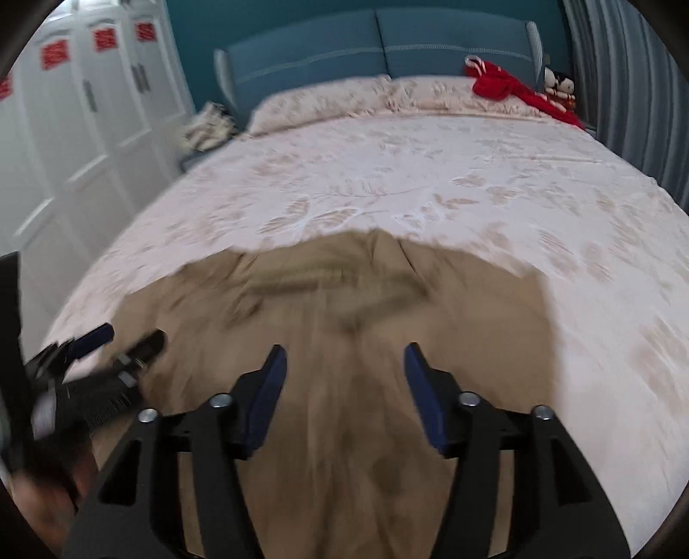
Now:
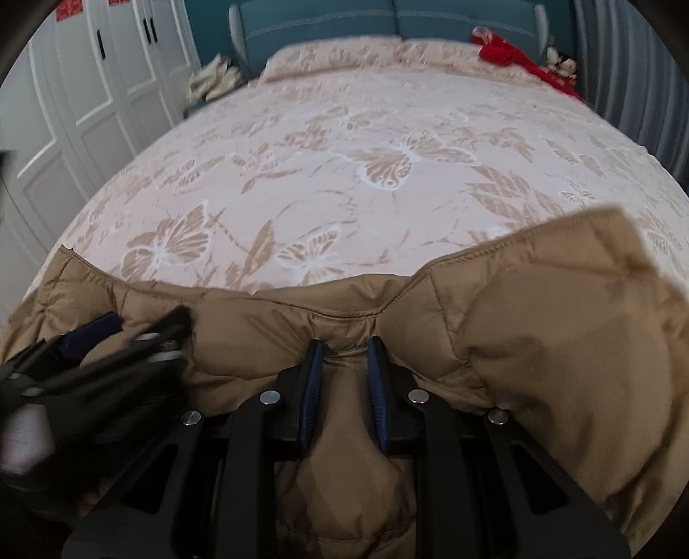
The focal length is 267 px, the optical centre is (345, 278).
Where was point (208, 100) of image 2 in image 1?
[203, 150]
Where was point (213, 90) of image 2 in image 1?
[207, 140]
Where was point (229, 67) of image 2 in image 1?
[222, 115]
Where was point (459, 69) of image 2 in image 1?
[452, 109]
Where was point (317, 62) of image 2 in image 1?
[302, 113]
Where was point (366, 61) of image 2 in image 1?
[353, 109]
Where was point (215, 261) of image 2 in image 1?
hidden
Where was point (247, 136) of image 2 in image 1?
[208, 247]
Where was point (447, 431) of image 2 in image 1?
on the gripper
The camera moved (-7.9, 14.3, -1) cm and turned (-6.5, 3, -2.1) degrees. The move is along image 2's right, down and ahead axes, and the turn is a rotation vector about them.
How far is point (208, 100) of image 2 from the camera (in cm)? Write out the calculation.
In image 1: (203, 150)
Lens distortion: too large to triangulate
Depth ~ 124.1 cm
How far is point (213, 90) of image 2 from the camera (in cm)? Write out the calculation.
In image 1: (207, 140)
Lens distortion: too large to triangulate
Depth ~ 121.5 cm
